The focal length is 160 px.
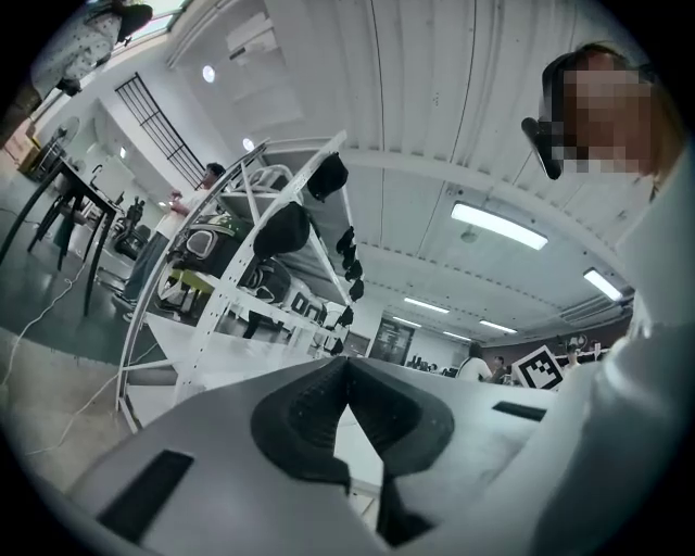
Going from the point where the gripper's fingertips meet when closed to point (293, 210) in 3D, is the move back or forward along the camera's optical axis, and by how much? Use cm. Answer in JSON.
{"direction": "forward", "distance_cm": 40.7}

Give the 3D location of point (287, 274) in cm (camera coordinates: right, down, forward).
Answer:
(-38.3, -1.9, 101.0)

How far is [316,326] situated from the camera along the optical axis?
3.975ft

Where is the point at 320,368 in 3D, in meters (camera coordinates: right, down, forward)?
(-0.016, 0.056, 0.092)

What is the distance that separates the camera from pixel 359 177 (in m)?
1.946

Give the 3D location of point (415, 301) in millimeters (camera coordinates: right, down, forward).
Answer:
(1785, 636, 4098)

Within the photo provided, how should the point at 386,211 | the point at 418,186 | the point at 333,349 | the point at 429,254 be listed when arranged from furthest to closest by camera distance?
the point at 429,254 > the point at 386,211 > the point at 333,349 > the point at 418,186

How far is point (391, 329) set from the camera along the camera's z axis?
4.700 m

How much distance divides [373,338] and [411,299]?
1683 millimetres

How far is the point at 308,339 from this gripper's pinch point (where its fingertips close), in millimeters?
2467

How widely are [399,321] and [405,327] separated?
0.829 feet

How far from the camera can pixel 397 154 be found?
147.1 cm

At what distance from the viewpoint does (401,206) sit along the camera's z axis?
212.1cm

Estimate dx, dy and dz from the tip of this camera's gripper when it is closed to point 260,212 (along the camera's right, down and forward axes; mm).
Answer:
(-449, -382, 631)

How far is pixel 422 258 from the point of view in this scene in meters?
2.945

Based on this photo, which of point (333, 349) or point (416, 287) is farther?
point (416, 287)

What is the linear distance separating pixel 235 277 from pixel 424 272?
3.436 meters

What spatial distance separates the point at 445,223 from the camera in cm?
202.3

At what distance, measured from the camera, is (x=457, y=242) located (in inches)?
87.28

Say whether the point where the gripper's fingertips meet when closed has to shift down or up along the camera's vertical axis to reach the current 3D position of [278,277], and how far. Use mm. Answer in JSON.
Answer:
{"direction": "up", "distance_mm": 52}

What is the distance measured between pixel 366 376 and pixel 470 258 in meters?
3.094

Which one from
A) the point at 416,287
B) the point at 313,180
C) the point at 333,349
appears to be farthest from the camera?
the point at 416,287

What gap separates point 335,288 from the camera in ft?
5.103

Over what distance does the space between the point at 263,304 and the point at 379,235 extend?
2.569m

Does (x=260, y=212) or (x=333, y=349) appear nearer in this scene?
(x=260, y=212)

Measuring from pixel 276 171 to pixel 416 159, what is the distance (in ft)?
4.829

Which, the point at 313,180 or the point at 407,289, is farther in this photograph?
the point at 407,289
